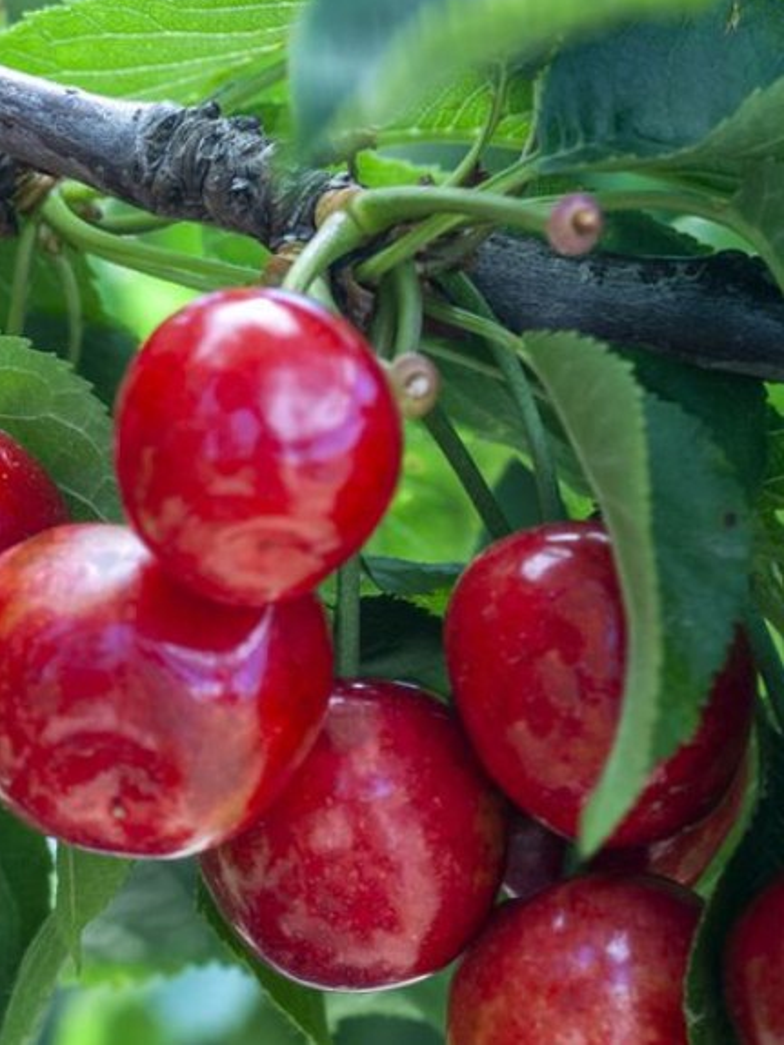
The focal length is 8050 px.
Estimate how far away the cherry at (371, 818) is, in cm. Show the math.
Opposite edges: (448, 710), (255, 955)
Physical size ≈ 2.3 cm
Size in the image = sqrt((448 - 255)^2 + (955 - 710)^2) = 312 px
Distance = focal length * physical size / size in the image = 8050 * 2.3 / 312 = 59.3 cm
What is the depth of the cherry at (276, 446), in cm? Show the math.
Opposite edges: (258, 288), (258, 606)
Physical size ≈ 2.3 cm
Size in the image = 606 - 288 = 318 px
Distance = focal length * physical size / size in the image = 8050 * 2.3 / 318 = 58.2 cm
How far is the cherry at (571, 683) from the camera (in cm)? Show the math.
Opposite edges: (573, 523), (573, 838)
Physical size ≈ 2.3 cm
Size in the image = 838 - 523 = 315 px
Distance = focal length * physical size / size in the image = 8050 * 2.3 / 315 = 58.8 cm
